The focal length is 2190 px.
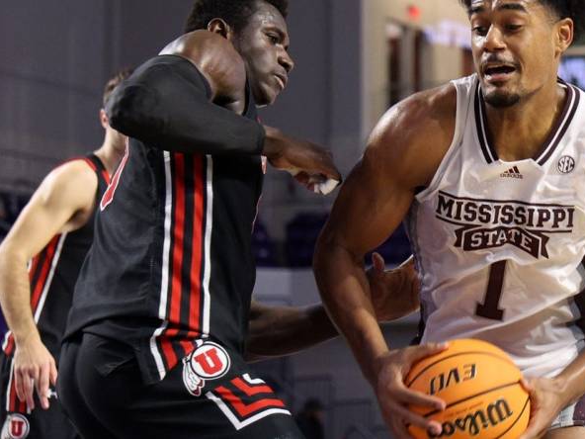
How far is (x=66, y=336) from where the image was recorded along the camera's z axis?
610cm

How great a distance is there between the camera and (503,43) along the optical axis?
607cm

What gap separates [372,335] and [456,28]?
88.7ft

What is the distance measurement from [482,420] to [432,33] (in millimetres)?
27336

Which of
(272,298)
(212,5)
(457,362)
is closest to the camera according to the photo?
(457,362)

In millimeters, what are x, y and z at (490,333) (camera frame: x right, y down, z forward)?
(589, 339, 6490)

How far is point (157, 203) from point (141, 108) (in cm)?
47

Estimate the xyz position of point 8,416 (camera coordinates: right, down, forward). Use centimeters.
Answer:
(-110, 76, 848)

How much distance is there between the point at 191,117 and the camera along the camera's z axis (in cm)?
554

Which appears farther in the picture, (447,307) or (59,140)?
(59,140)

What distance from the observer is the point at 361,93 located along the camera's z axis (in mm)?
30601

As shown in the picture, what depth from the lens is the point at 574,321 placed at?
261 inches

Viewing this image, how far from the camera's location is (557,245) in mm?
6308

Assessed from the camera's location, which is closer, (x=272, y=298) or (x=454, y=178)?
(x=454, y=178)

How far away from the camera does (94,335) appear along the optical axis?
231 inches

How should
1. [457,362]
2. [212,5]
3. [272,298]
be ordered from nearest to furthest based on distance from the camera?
[457,362]
[212,5]
[272,298]

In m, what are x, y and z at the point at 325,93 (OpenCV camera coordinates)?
(0.47, -1.78, 30.88)

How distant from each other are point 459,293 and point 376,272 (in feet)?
2.05

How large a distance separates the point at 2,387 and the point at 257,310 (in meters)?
1.81

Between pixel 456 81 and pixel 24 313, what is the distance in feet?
6.87

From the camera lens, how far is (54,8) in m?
30.3

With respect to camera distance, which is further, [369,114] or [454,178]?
[369,114]

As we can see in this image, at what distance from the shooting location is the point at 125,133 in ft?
18.5
